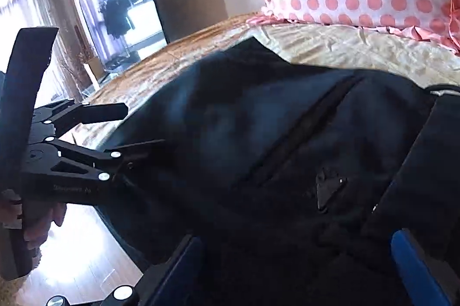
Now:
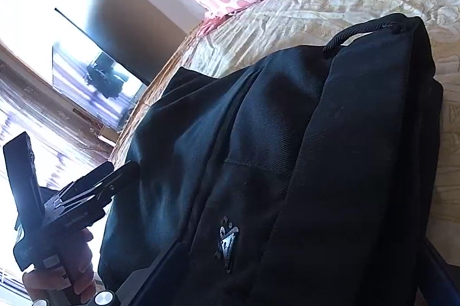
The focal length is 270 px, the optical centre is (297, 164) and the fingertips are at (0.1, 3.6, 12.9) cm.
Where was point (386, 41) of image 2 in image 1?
out of view
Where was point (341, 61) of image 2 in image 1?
[443, 102]
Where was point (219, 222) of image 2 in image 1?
[316, 168]
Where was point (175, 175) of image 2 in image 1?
[244, 115]
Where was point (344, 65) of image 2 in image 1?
[445, 106]
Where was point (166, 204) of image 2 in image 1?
[227, 134]
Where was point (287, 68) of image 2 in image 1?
[397, 86]
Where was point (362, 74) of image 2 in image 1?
[459, 117]
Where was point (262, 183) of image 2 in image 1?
[375, 154]
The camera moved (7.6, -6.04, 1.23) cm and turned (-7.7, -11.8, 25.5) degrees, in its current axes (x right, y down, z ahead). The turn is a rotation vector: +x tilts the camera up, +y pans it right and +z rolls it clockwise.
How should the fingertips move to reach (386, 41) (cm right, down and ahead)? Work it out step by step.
In image 1: out of view, so can't triangulate
Depth by eye ≈ 11.2 cm
Right of the camera ≈ 4.2 cm
Down from the camera ≈ -5.7 cm
Offset = (right, down, depth) − fingertips = (4.2, -5.7, 11.2) − (0.1, 3.6, 12.9) = (4.1, -9.3, -1.7) cm
Is that point where the fingertips would close? no
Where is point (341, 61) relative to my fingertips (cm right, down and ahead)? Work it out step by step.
In image 1: (443, 102)
Lens distortion: too large to triangulate
Depth by eye ≈ 12.4 cm
Right of the camera ≈ 2.2 cm
Down from the camera ≈ -5.0 cm
Offset = (right, down, depth) − fingertips = (2.2, -5.0, 12.4) − (0.1, 3.6, 12.9) = (2.1, -8.6, -0.5) cm
Is that point where the fingertips would close? no
